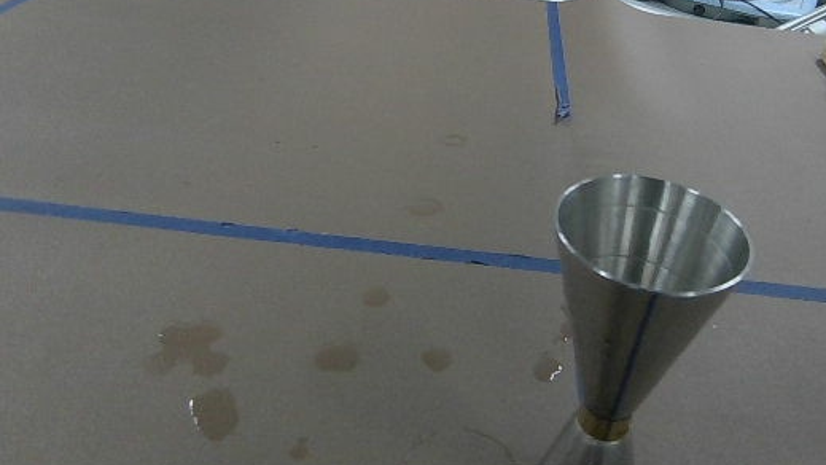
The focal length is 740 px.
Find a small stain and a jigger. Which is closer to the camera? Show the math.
Small stain: at (338, 359), depth ≈ 28.3 cm
Jigger: at (653, 255), depth ≈ 19.5 cm
Compare the depths: 19.5 < 28.3
Closer to the camera: jigger
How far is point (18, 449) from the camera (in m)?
0.233
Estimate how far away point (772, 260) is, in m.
0.376
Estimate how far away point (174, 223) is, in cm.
34.2
